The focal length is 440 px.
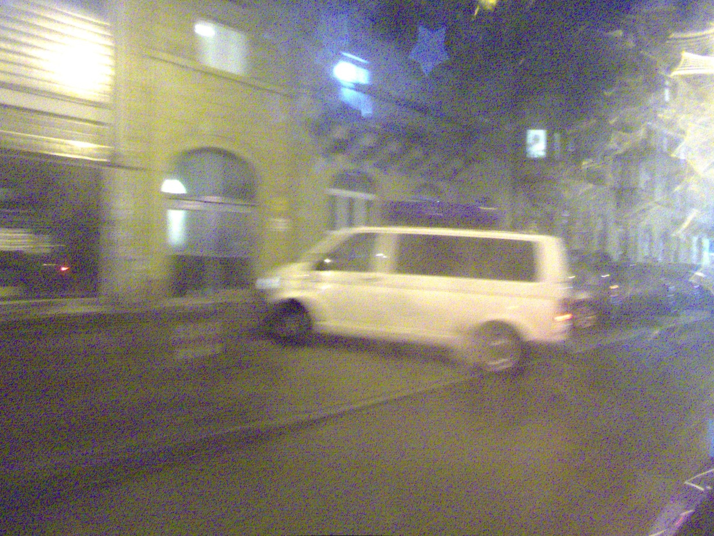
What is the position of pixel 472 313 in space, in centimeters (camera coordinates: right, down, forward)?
(159, 61, 617)

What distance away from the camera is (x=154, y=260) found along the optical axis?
31.9 feet

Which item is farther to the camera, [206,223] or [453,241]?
[206,223]

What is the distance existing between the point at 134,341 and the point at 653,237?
3421 cm

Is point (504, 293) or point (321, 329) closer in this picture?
point (504, 293)

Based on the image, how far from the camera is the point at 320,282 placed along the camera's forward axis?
672 centimetres

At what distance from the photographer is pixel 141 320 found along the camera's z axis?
25.4 feet

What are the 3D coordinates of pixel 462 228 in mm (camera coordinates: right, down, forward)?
(1535, -559, 6472)

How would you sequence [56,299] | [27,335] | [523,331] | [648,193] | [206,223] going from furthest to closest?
1. [648,193]
2. [206,223]
3. [56,299]
4. [27,335]
5. [523,331]

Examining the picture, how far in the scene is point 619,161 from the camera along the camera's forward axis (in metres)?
26.4

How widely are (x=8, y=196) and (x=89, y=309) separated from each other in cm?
419

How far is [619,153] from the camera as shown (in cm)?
2638

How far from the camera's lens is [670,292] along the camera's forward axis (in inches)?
569

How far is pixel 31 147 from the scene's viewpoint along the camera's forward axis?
8.47 metres

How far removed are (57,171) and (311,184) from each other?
5770 mm

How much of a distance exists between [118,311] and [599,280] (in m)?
9.92

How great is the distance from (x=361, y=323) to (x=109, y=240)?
605 cm

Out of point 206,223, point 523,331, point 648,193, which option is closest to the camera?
point 523,331

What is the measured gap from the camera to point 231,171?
13.1 meters

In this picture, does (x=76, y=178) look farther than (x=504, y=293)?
Yes

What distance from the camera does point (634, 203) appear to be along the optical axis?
26152 mm

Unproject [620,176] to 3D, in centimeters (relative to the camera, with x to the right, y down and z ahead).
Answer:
(1550, -521, 2660)

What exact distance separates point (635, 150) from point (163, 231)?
95.1 feet
